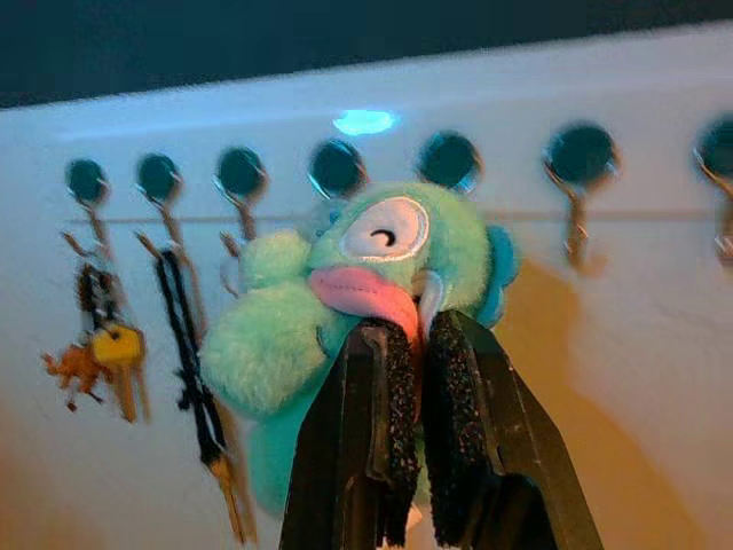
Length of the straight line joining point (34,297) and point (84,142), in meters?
0.087 meters
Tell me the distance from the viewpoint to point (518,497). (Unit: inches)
2.6 inches
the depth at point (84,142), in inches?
8.0 inches
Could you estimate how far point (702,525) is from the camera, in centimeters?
14.5 centimeters
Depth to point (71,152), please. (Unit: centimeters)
20.7 centimeters
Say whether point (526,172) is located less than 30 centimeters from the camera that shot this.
yes
